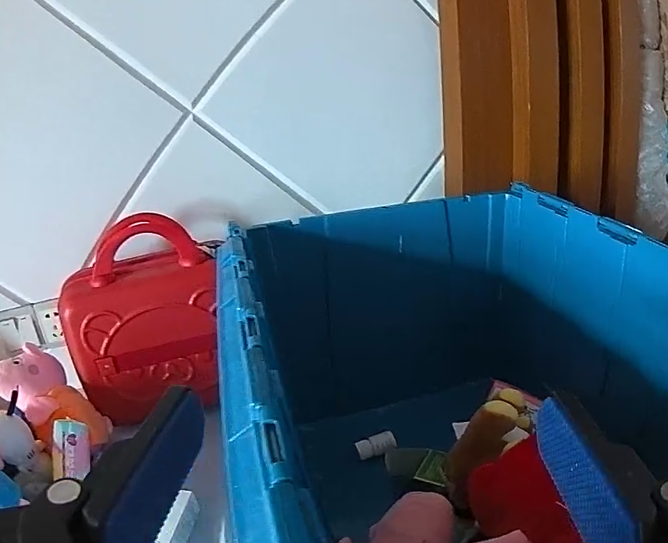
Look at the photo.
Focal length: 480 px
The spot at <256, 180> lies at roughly 78.6cm from the camera.
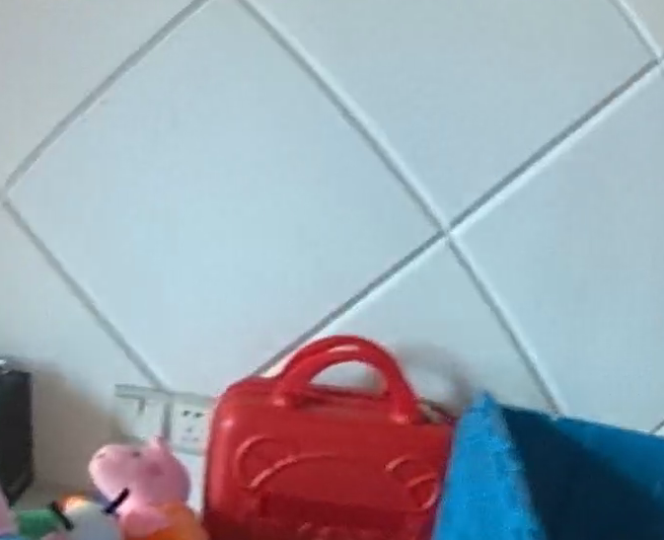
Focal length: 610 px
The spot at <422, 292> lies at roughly 77.3cm from the camera.
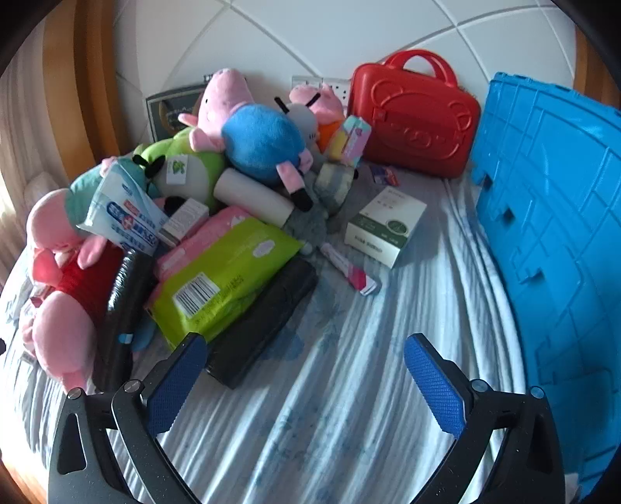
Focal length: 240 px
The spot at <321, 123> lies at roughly 37.1cm from the camera.
